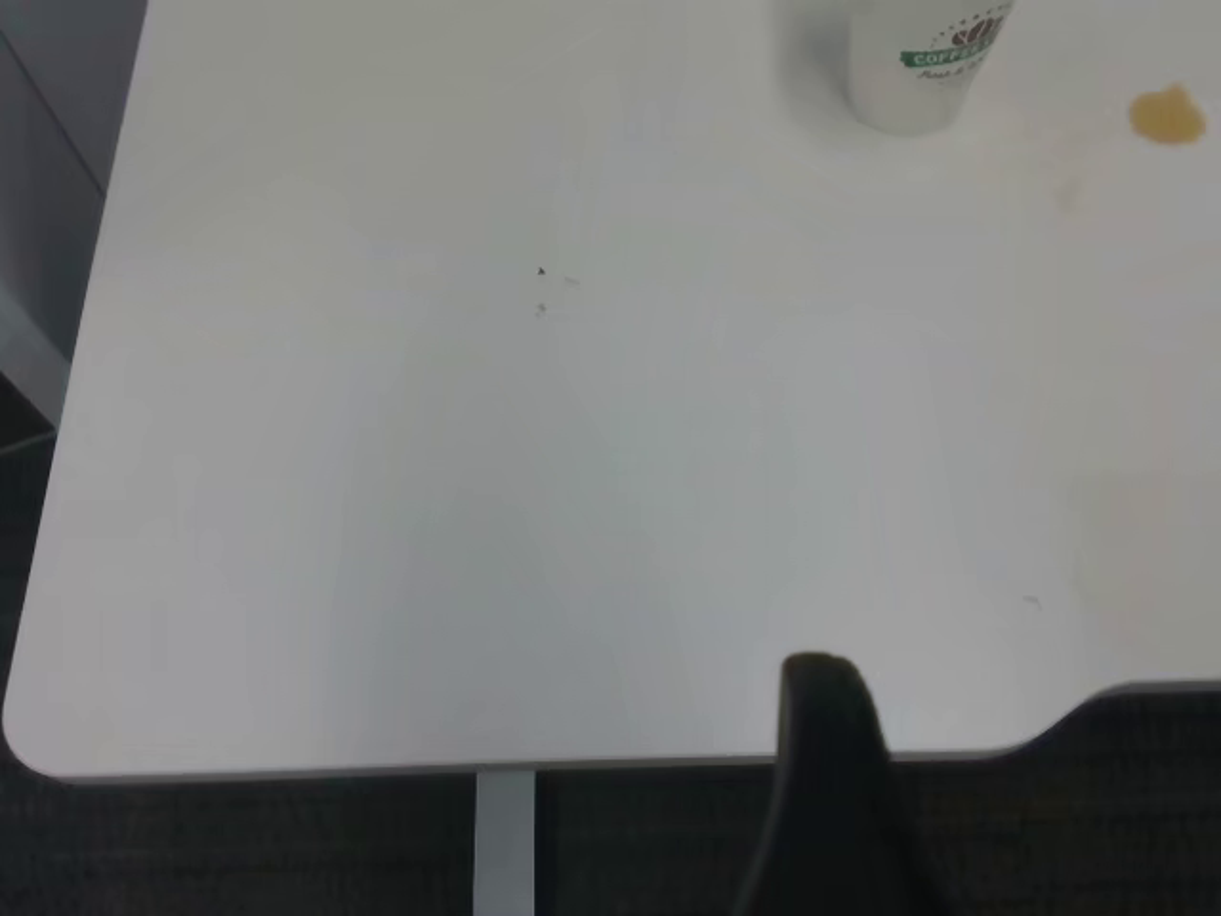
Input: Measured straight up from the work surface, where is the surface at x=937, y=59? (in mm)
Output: It's 50 mm up.
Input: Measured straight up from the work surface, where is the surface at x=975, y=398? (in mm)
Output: Its height is 0 mm.
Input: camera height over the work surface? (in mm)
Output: It's 465 mm up.
